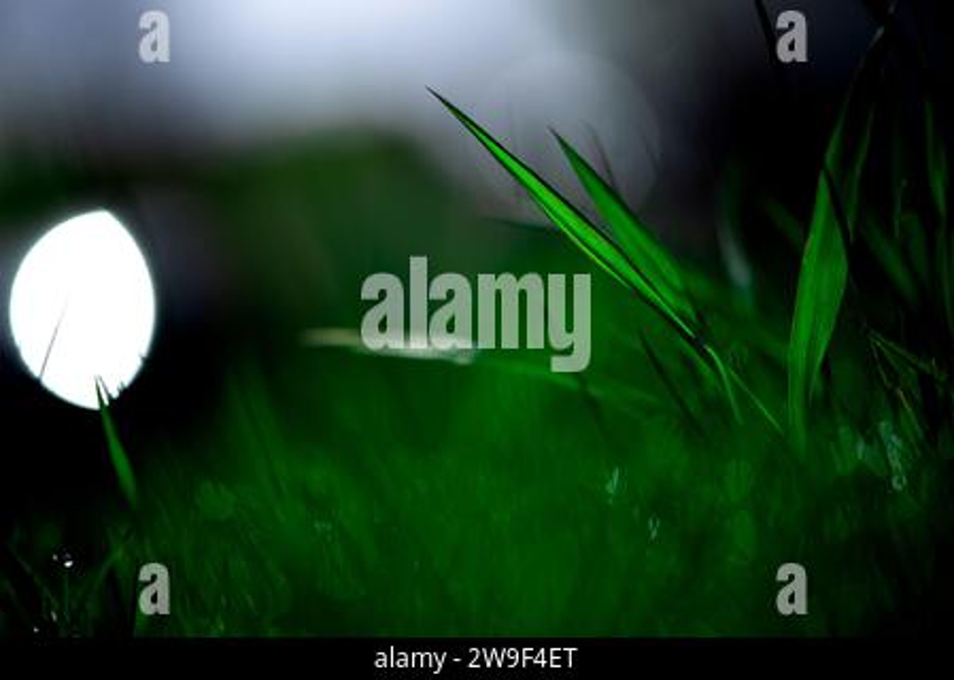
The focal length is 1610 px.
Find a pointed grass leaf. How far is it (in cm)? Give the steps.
Location: (632, 234)
Endpoints: (555, 132), (693, 317)
Size in the image = sqrt((693 - 555)**2 + (317 - 132)**2) = 231 px
True size ~ 4.0 cm
Distance = focal length * true size / size in the image = 1610 * 4.0 / 231 = 27.9 cm
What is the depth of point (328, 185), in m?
0.417
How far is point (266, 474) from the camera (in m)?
0.297
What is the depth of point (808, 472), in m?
0.263
